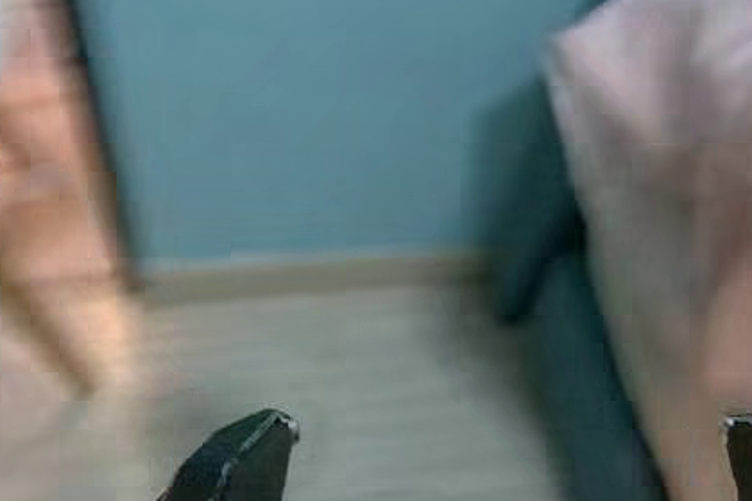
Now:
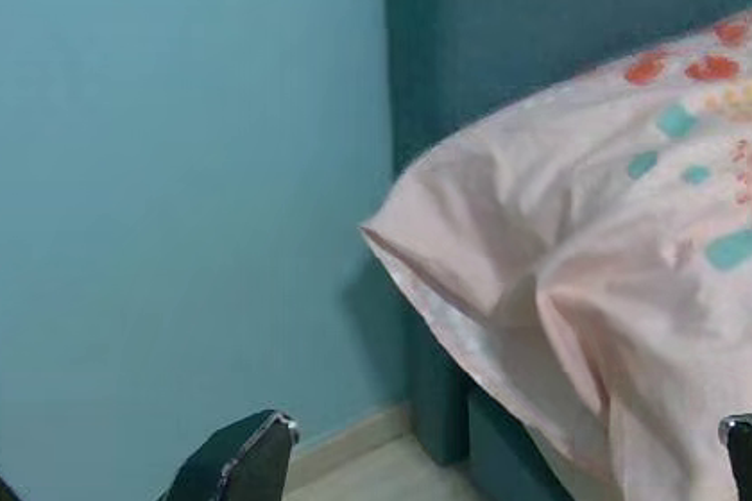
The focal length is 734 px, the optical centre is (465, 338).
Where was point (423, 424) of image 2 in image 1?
[496, 275]
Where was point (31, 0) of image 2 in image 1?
out of view
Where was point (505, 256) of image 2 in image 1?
[675, 113]
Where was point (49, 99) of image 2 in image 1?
out of view
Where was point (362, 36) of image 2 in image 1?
out of view
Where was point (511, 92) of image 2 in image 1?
out of view
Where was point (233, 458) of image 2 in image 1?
on the gripper
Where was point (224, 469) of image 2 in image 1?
on the gripper
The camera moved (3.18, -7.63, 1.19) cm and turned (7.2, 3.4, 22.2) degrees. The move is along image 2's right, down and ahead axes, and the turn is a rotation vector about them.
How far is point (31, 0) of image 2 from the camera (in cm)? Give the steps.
In image 1: out of view, so can't triangulate
Depth by eye ≈ 47.4 cm
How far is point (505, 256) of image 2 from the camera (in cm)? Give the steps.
In image 1: (675, 113)
Lens distortion: small
Without the rotation = (675, 113) rotated by (-7.2, -3.4, -22.2) degrees = (545, 160)
Shift in y = 160 - 256 = -96 px
Pixels from centre = 160 - 338 = -178 px
Depth = (focal length × move down - pixels from centre × move ahead) / shift = (734 × (-7.63) - (-178) × 1.19) / (-96) = (-5600.42 - (-211.82)) / (-96) = -5388.6 / (-96) = 56.1 cm
